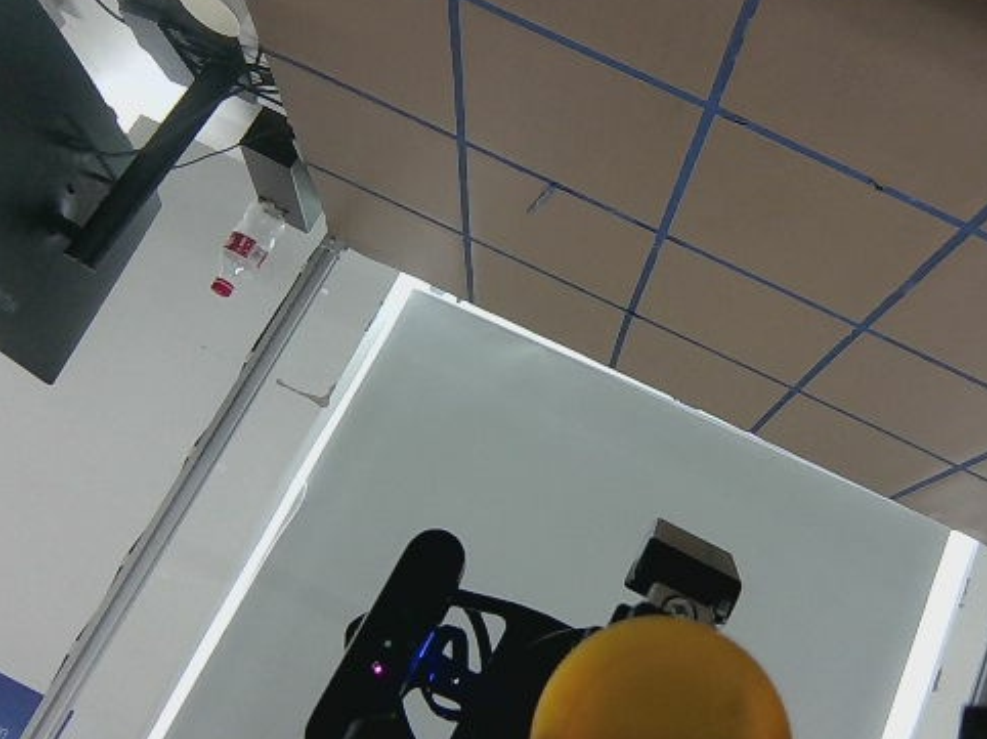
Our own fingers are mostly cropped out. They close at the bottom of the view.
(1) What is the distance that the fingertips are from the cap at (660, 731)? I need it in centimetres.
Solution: 0.5 centimetres.
